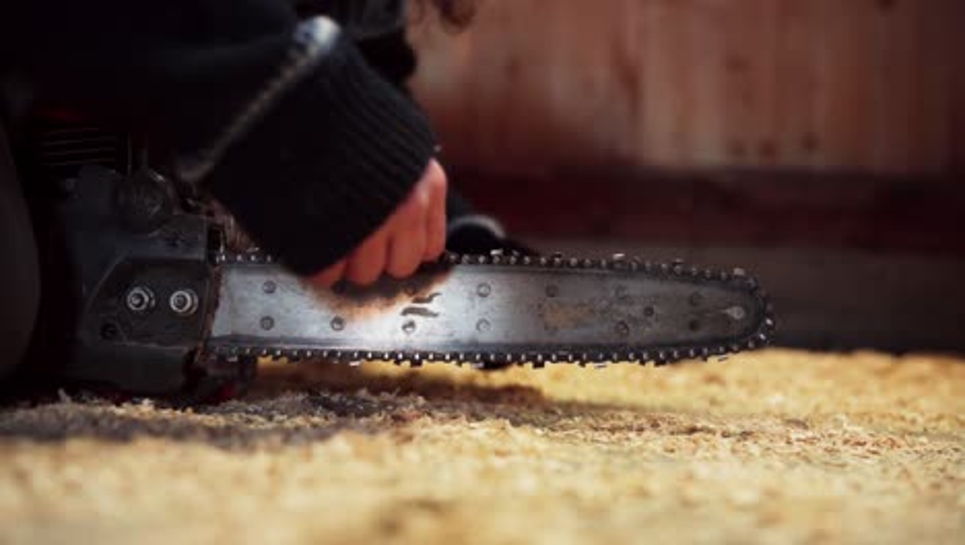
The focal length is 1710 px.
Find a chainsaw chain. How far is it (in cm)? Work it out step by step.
Location: (537, 358)
Edge pixels: (207, 349), (772, 308)
Apparent span = √((772 − 207)² + (349 − 308)²) = 566 px
True span ≈ 37.1 cm
Distance from the camera = focal length × true span / apparent span = 1710 × 37.1 / 566 = 112.1 cm
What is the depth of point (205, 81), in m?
0.919
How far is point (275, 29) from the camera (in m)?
0.940
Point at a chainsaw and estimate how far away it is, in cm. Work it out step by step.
Location: (254, 308)
Edge pixels: (50, 265), (768, 333)
Apparent span = √((768 − 50)² + (333 − 265)²) = 721 px
True span ≈ 46.9 cm
Distance from the camera = focal length × true span / apparent span = 1710 × 46.9 / 721 = 111.2 cm
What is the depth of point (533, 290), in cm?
111.7
